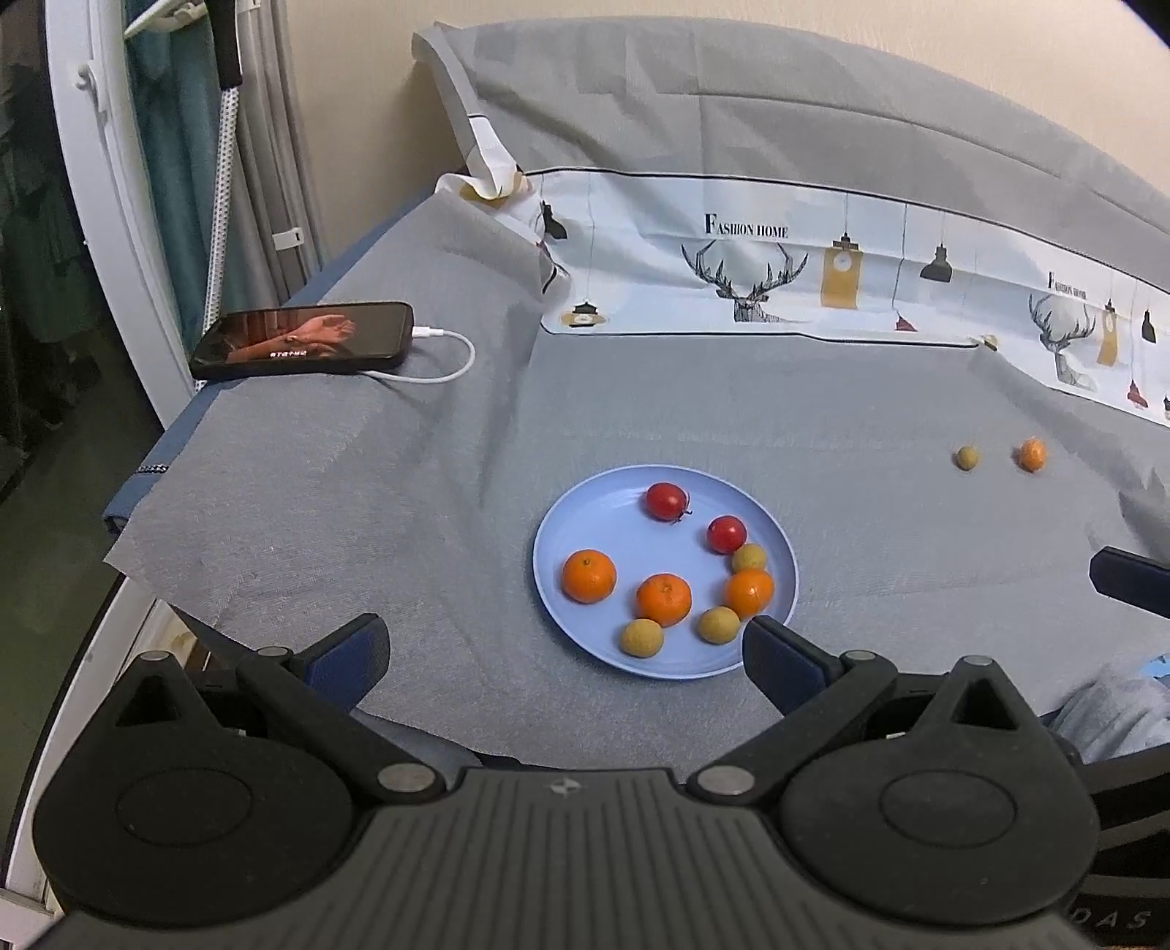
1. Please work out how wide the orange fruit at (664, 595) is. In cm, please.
3.9 centimetres
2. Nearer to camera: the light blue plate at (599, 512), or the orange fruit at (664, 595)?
the orange fruit
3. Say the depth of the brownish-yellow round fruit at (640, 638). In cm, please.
35.2 centimetres
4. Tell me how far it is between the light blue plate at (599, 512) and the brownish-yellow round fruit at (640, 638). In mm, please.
128 millimetres
